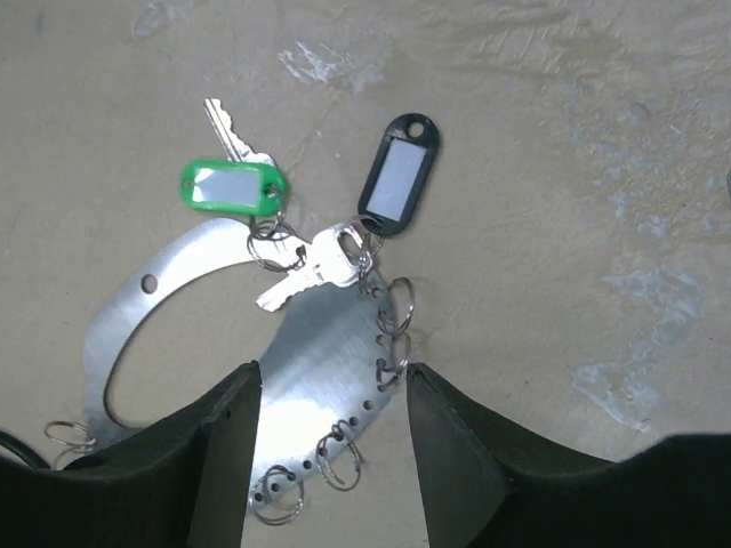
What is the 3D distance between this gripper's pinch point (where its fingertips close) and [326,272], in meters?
0.064

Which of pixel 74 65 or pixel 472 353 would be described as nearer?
pixel 472 353

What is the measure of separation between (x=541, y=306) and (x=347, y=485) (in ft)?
0.353

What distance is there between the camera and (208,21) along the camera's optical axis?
211mm

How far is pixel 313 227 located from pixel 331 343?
0.048 meters

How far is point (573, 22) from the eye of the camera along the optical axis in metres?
0.181

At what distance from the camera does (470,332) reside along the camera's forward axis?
19.3 cm

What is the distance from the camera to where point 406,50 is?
194 millimetres

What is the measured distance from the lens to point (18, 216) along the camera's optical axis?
0.237m

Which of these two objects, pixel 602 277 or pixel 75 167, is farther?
pixel 75 167

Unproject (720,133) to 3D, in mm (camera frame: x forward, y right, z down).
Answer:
(173, 120, -48)

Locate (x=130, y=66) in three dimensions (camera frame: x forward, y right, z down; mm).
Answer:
(220, -107, -94)

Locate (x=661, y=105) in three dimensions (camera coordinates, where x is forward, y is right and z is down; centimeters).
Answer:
(17.7, 10.3, -5.8)

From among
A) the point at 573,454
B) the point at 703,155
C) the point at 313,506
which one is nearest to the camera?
the point at 573,454

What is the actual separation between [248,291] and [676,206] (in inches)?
6.52

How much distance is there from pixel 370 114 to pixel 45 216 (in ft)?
0.546

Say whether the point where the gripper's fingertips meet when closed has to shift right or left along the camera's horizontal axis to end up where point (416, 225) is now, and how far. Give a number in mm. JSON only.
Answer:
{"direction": "right", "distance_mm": 29}

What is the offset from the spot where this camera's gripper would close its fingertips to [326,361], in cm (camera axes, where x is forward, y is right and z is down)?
(5.9, -0.7, 0.8)

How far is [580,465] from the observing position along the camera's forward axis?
0.234ft

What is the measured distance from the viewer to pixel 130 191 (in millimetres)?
223

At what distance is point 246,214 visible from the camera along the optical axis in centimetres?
20.7

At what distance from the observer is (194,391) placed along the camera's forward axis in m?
0.220

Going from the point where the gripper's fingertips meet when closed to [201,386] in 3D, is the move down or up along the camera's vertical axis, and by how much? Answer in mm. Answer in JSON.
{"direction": "down", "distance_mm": 23}

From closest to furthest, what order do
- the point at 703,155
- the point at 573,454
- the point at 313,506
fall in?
the point at 573,454
the point at 703,155
the point at 313,506

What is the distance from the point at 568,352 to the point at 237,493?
0.132 metres

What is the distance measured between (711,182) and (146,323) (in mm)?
231

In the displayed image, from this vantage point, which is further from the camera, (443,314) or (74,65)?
(74,65)
